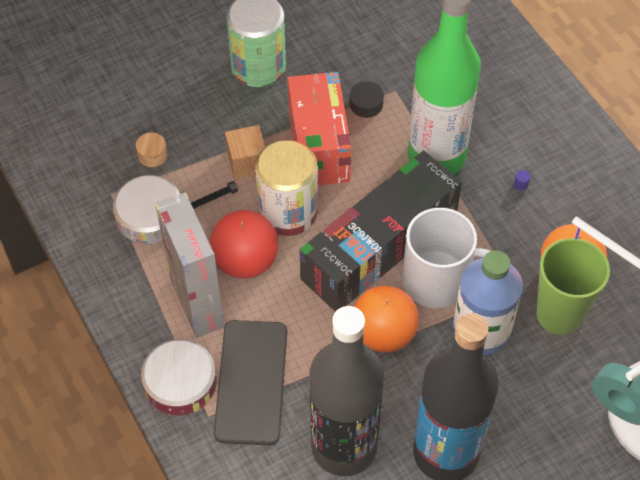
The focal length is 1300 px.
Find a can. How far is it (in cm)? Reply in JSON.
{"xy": [179, 377], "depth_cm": 148.4}
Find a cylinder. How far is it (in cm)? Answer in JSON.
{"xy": [151, 149], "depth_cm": 167.0}
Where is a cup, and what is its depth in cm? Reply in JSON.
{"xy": [570, 276], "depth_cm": 141.1}
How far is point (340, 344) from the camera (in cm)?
124.0
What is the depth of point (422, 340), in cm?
155.1
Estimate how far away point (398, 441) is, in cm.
148.3
